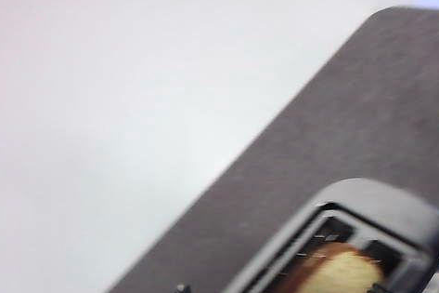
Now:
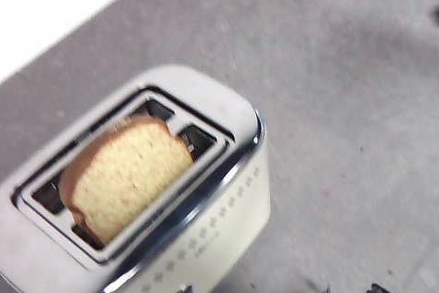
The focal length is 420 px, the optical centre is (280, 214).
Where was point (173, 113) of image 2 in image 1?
[355, 229]
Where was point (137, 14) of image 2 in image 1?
[302, 121]
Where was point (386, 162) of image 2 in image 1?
out of view
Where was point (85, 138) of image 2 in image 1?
[275, 264]
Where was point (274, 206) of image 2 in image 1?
out of view
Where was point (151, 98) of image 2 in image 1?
[332, 216]
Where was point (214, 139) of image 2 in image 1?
[402, 255]
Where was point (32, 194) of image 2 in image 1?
out of view
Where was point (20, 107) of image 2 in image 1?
[211, 221]
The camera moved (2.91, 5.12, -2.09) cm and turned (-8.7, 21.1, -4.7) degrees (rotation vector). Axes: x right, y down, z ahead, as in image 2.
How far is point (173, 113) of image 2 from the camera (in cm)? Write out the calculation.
In image 1: (355, 229)
Lens distortion: small
Without the rotation = (355, 229) rotated by (8.7, -21.1, 4.7) degrees = (200, 164)
Parallax in y = 164 - 113 = 51 px
Pixels from centre = 164 - 214 = -50 px
Depth = (focal length × move down - pixels from centre × move ahead) / parallax = (420 × 5.12 - (-50) × (-2.09)) / 51 = (2150.4 - 104.5) / 51 = 2045.9 / 51 = 40.1 cm
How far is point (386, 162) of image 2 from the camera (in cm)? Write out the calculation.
In image 1: out of view, so can't triangulate
Depth ≈ 58.7 cm
